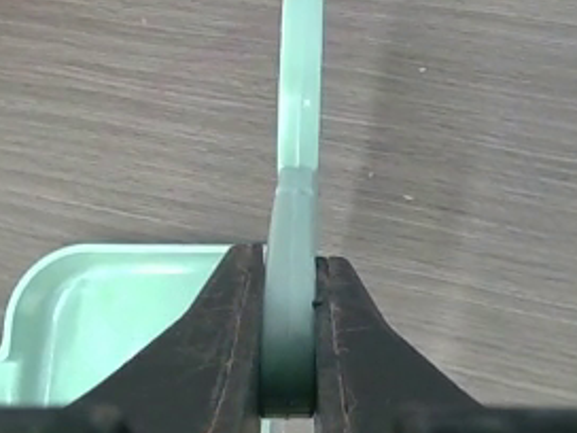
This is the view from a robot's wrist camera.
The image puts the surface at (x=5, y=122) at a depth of 46 centimeters.
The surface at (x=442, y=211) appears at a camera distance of 39 centimeters.
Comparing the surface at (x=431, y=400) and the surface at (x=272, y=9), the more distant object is the surface at (x=272, y=9).
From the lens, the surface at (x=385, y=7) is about 41 centimeters away.
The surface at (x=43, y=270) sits 40 centimeters from the camera.
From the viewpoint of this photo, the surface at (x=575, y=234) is 37 centimeters away.
